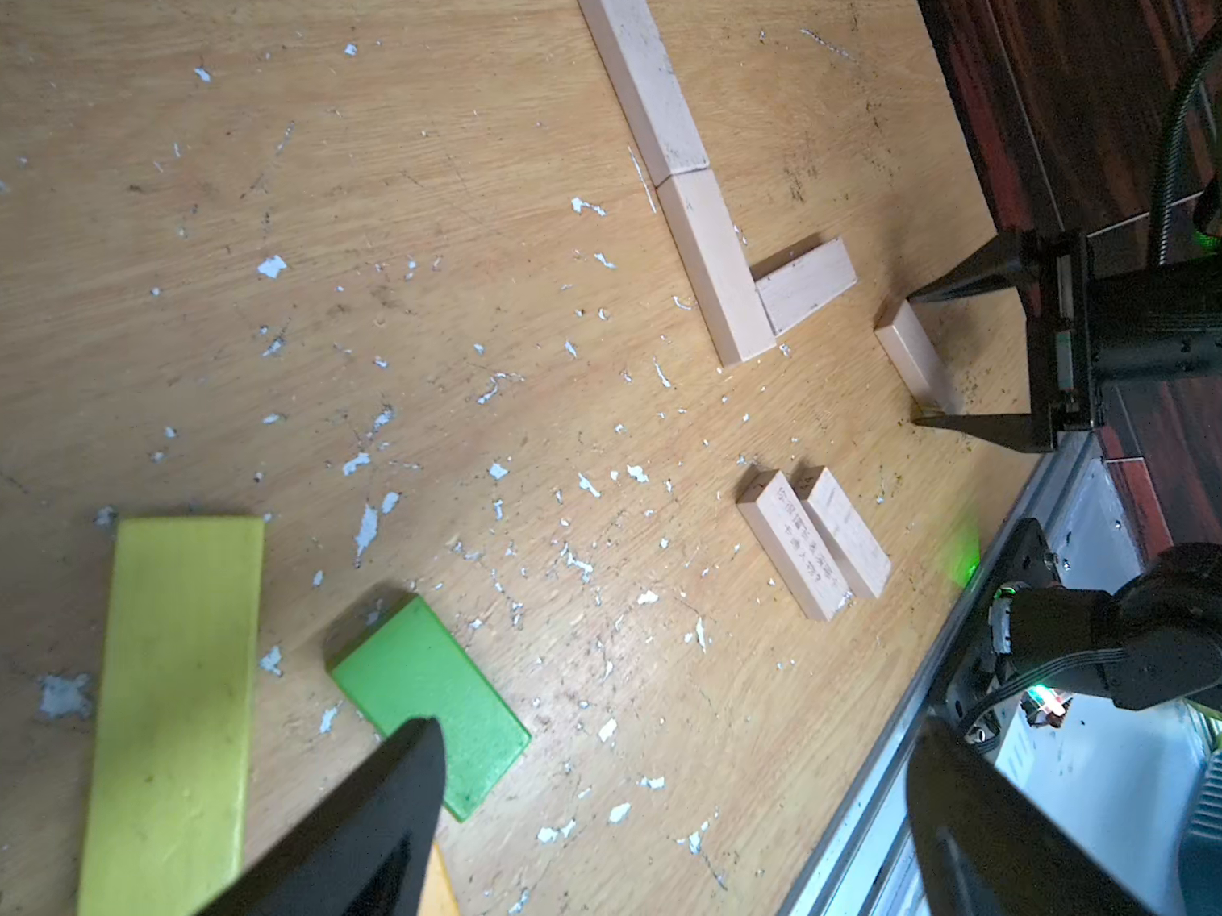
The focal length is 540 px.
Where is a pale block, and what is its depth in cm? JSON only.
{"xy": [857, 551], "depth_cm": 29.9}
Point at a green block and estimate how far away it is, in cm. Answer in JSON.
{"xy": [406, 676], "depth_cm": 16.2}
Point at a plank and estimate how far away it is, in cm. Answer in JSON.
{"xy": [815, 279], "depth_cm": 31.5}
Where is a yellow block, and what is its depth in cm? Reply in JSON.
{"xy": [174, 705], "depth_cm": 13.2}
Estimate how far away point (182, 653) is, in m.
0.134
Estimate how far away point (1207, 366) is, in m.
0.261
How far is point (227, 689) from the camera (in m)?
0.138
